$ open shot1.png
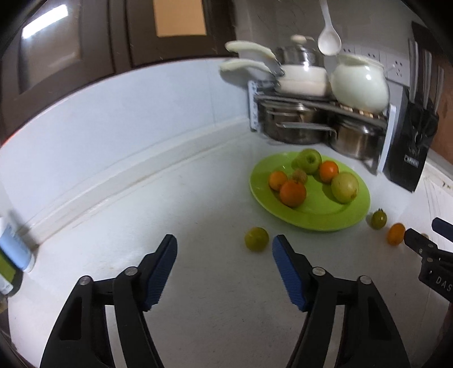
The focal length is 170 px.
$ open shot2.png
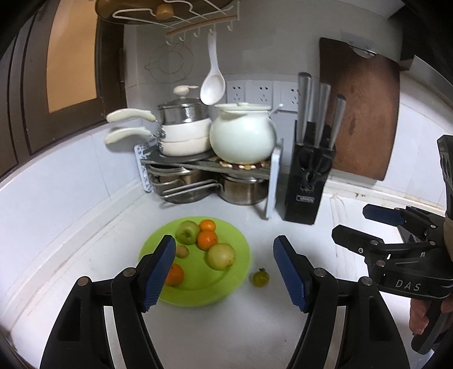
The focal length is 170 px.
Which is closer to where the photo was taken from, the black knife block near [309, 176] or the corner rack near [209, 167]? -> The black knife block.
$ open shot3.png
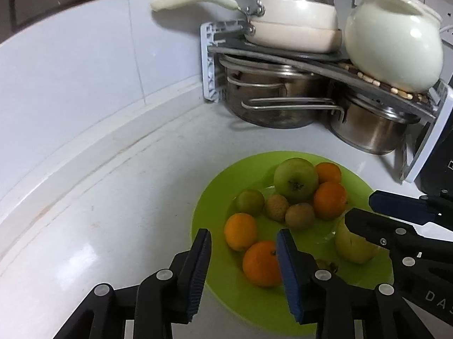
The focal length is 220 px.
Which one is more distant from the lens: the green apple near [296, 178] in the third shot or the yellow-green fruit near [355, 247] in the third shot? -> The green apple.
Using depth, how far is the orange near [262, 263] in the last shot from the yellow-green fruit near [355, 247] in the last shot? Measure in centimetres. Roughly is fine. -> 8 centimeters.
